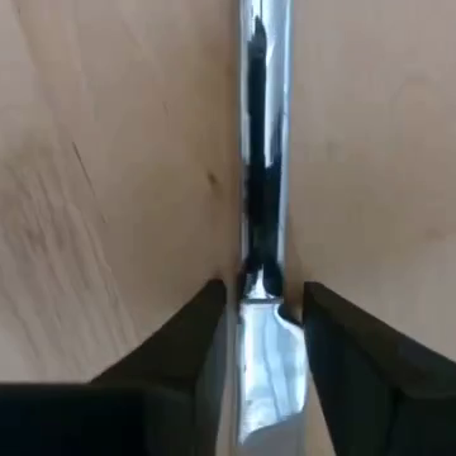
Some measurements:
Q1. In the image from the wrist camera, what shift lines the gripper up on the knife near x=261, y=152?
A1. left 0.2 cm; up 4.0 cm

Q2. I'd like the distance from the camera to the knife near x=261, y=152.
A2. 9.1 cm

